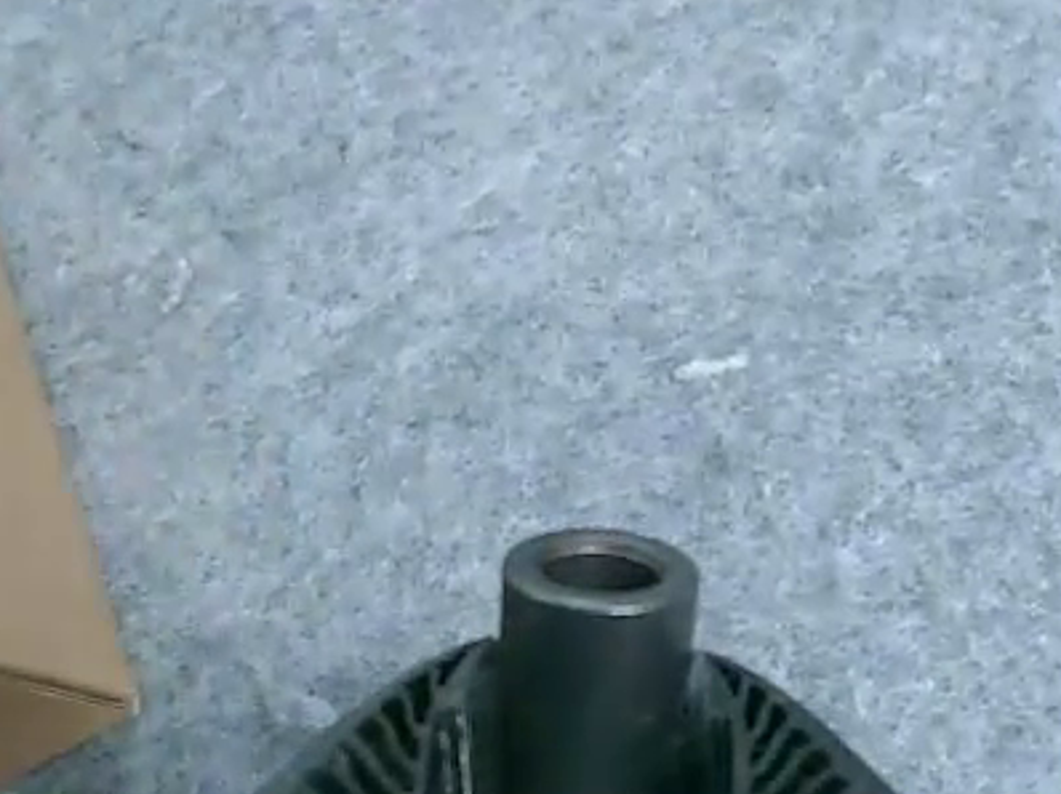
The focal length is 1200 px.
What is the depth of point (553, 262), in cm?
23.1
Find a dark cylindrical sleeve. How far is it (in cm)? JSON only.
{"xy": [587, 744], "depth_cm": 11.7}
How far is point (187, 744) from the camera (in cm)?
21.0
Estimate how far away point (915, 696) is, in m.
0.19
